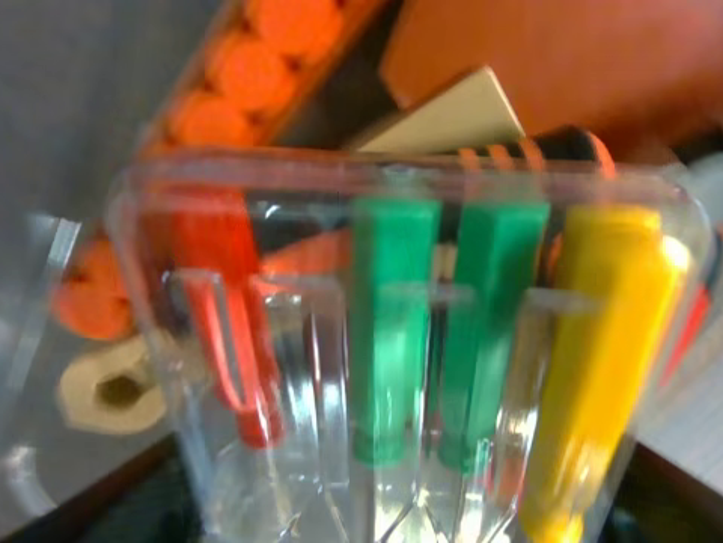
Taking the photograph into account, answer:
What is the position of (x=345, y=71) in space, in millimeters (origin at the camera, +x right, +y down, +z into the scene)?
(-3, -44, 108)

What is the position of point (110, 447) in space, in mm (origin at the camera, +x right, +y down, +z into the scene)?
(-79, 56, 161)

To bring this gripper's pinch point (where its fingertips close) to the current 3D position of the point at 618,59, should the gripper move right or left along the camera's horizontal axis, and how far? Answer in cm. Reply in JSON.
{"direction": "right", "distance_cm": 4.6}

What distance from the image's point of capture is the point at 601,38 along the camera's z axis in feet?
0.311

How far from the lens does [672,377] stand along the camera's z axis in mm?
133

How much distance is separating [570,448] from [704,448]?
119mm

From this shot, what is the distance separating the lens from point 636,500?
0.067 m

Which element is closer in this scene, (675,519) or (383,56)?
(675,519)

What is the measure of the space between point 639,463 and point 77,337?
0.143 metres

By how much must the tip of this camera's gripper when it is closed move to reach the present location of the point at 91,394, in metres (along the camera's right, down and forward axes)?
(-0.077, -0.002, 0.037)

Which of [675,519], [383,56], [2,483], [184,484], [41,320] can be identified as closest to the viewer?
[675,519]

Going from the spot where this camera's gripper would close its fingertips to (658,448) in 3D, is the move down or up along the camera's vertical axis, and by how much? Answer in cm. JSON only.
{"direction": "down", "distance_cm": 2.1}

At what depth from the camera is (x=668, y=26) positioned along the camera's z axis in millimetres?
92

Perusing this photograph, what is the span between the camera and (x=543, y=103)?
0.330 feet

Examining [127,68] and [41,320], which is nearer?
[127,68]

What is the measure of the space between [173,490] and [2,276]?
9.4 centimetres

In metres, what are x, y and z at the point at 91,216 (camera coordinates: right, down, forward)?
(-0.068, -0.014, 0.129)

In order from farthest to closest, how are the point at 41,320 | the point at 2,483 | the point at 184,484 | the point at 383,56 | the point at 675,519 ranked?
the point at 2,483
the point at 41,320
the point at 383,56
the point at 184,484
the point at 675,519

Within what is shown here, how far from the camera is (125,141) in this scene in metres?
0.120

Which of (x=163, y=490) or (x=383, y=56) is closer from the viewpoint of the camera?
(x=163, y=490)

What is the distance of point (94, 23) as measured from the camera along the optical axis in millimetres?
110

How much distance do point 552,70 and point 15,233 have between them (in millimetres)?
137

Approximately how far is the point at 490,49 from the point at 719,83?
4.9 cm

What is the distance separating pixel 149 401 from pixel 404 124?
0.098 m

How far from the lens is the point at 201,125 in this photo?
3.68 inches

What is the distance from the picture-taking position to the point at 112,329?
0.118m

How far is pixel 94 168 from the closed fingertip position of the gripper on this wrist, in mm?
97
